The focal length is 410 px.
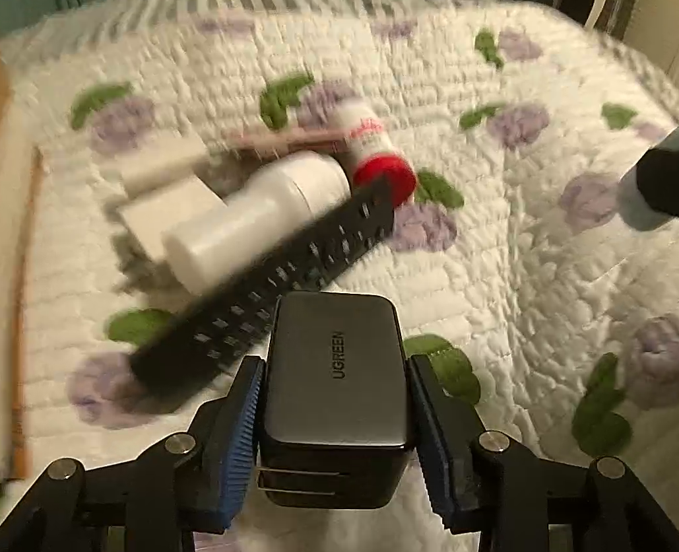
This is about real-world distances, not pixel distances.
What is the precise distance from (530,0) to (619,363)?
2432 mm

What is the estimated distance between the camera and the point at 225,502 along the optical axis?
6.6 centimetres

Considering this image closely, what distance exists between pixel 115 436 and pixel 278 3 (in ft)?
1.205

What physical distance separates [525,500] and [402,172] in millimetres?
190

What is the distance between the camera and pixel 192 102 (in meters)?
0.245

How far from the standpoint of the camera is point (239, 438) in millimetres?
84

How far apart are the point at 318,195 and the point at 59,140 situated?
20.0 centimetres

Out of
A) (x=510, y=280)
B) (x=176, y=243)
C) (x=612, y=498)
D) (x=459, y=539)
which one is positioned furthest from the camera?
(x=510, y=280)

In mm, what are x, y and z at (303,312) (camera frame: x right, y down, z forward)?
(-11, 12, 128)

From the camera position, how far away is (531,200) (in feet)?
0.762

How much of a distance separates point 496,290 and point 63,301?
0.788ft

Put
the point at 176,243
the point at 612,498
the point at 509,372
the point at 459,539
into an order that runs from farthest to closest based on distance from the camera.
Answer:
the point at 509,372
the point at 176,243
the point at 459,539
the point at 612,498

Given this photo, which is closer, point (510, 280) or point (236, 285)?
point (236, 285)

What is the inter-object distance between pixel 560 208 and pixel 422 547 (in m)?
0.193

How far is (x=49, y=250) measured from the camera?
7.81 inches

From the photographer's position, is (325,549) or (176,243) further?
(176,243)

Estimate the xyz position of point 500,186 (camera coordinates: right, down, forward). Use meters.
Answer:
(0.105, -0.058, 0.246)

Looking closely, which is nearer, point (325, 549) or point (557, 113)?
point (325, 549)

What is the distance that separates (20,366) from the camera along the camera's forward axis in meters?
0.159

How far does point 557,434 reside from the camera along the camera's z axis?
0.157 metres

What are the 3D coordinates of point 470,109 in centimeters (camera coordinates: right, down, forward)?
(10.2, -12.8, 28.6)

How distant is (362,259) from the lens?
0.718 feet

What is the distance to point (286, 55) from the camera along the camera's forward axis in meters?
0.264
